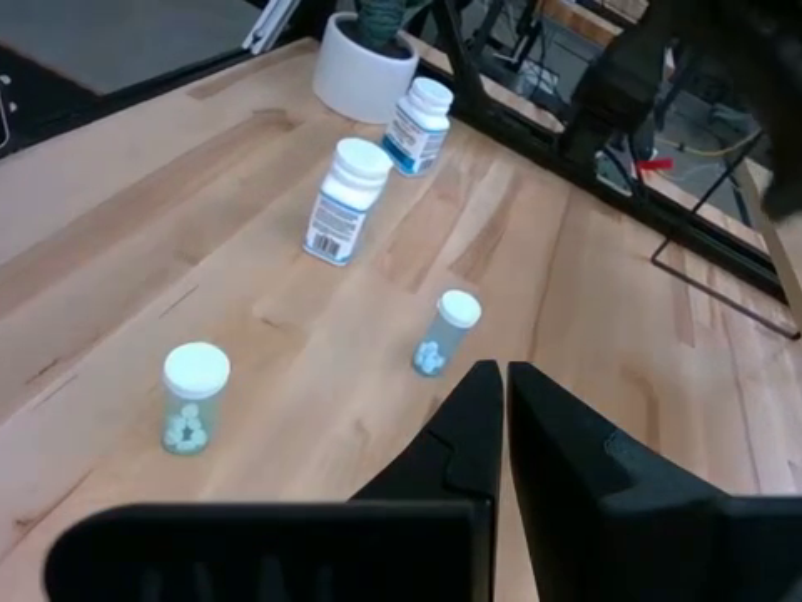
> Which is the narrower of the two in the real world, the small white-capped bottle at 196,368 or the small white bottle at 353,184?
The small white-capped bottle.
> left or right: which way must the small white-capped bottle at 196,368 shift to be centred horizontally in the frame?
Right.
> For the small white bottle at 353,184 to reach the small white-capped bottle at 196,368, which vertical direction in the image does it need to move?
Down.
> If the small white bottle at 353,184 were pushed to the small white-capped bottle at 196,368, would it move closer to the viewer or farther from the viewer?
Closer.
